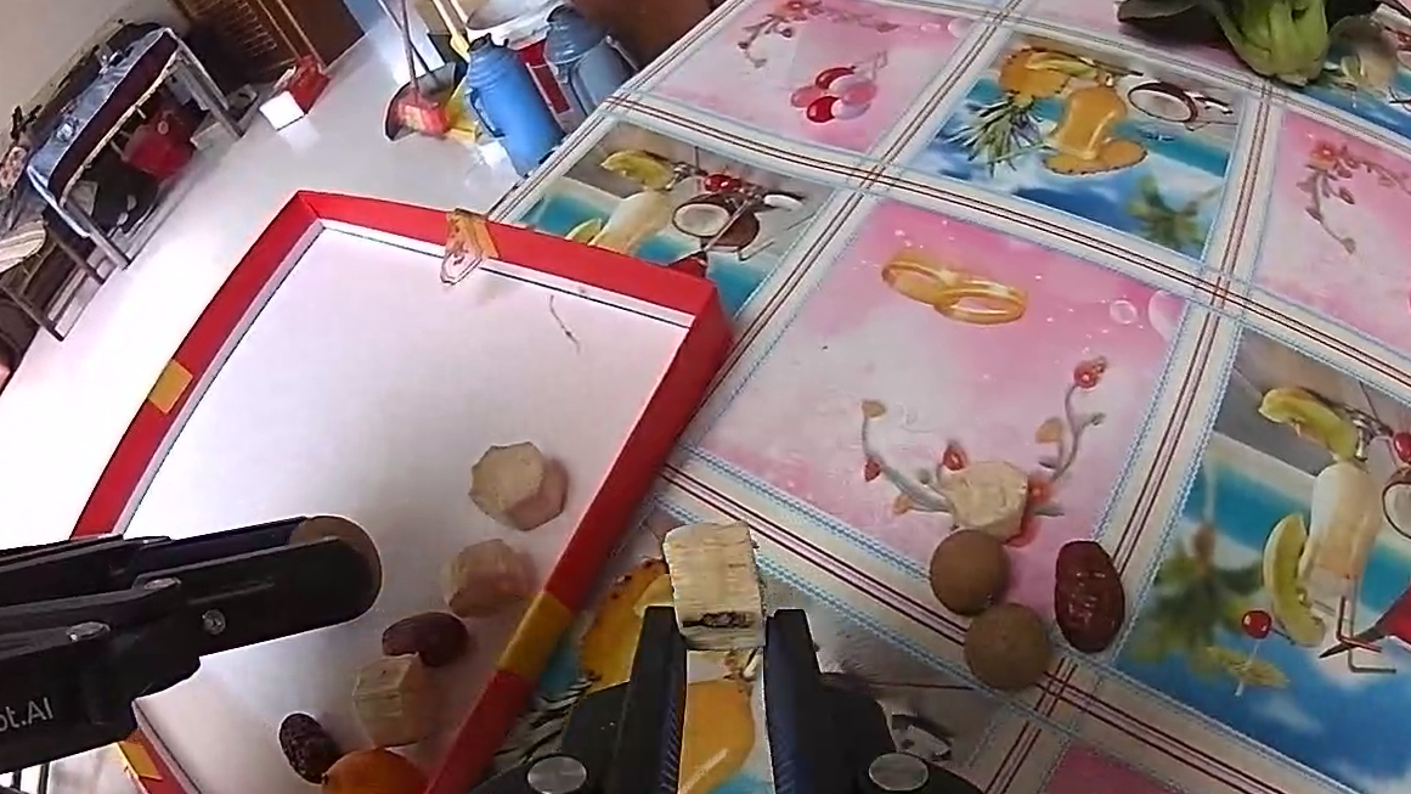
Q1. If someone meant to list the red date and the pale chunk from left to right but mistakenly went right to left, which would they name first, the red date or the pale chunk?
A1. the red date

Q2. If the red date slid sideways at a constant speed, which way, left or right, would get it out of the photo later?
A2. left

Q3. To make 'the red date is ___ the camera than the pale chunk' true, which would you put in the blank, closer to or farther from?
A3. farther from

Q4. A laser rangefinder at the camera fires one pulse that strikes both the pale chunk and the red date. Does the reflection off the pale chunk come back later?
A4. no

